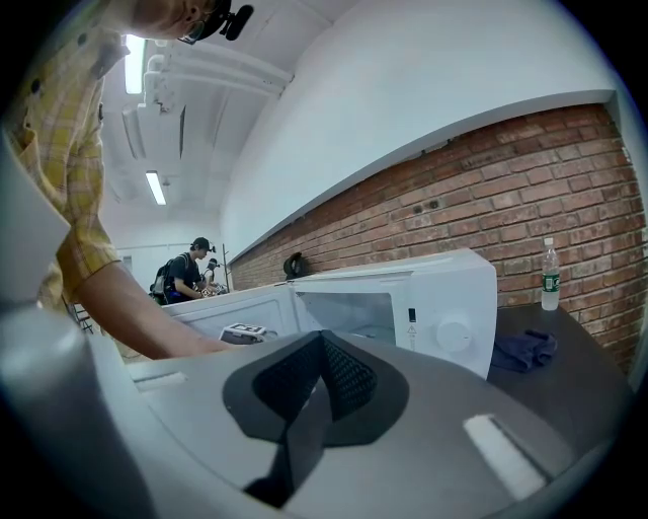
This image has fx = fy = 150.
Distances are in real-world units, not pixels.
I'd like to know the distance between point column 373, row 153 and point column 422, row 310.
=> 68.6 centimetres
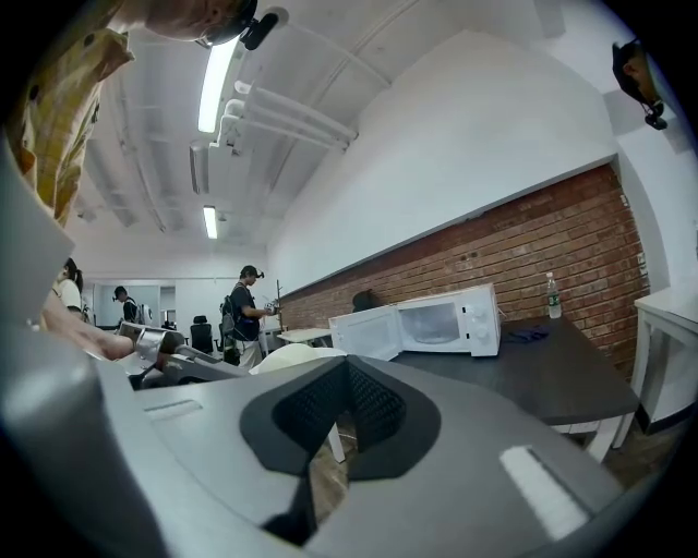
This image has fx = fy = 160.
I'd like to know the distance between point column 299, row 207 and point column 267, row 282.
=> 246.8 centimetres
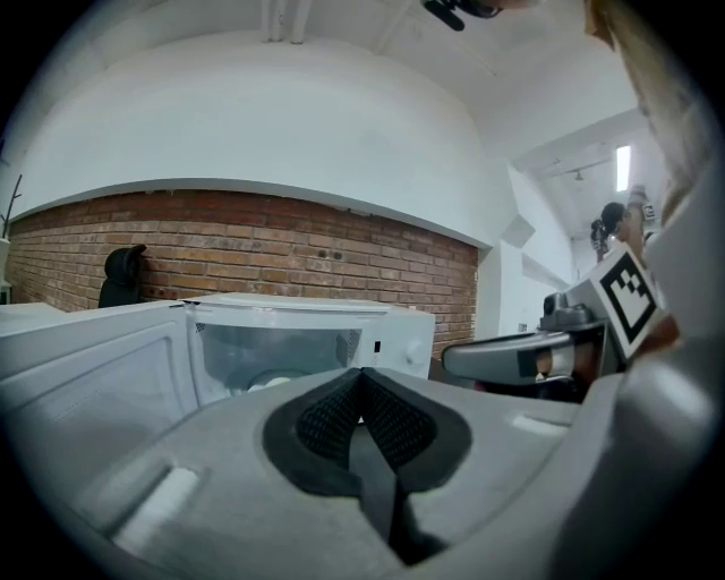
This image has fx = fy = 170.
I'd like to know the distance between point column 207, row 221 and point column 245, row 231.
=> 18.5 centimetres
